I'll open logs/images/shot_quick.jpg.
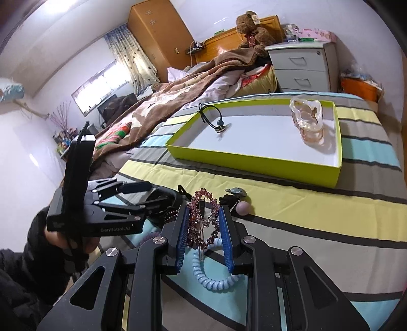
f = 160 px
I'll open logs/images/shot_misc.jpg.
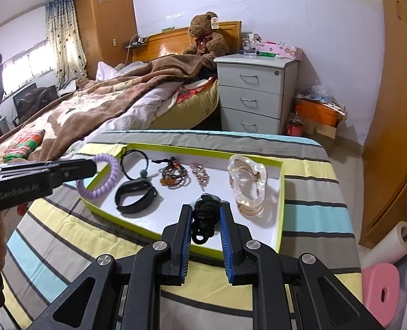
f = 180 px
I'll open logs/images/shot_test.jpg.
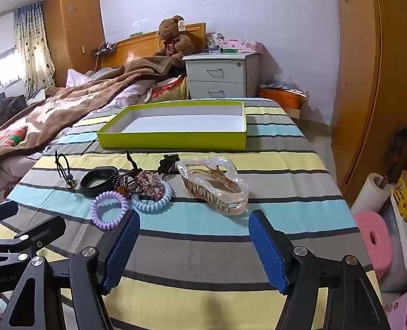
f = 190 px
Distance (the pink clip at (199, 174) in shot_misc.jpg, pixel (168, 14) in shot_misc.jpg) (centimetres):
193
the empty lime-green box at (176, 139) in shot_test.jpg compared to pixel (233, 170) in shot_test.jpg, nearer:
pixel (233, 170) in shot_test.jpg
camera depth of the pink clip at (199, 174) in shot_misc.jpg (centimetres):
29
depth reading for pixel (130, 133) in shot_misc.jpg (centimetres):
43
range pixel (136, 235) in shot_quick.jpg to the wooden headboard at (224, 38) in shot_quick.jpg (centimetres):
195
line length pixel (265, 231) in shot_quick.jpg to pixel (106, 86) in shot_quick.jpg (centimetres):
313
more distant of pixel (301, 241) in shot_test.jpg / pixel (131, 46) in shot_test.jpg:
pixel (131, 46) in shot_test.jpg
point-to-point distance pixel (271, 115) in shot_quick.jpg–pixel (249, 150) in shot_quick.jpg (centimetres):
10
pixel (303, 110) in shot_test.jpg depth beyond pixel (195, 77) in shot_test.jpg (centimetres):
22
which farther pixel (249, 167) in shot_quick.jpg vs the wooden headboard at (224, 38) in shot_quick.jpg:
wooden headboard at (224, 38) in shot_quick.jpg
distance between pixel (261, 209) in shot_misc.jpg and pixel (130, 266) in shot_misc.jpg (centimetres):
18
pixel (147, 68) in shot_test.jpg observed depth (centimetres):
112
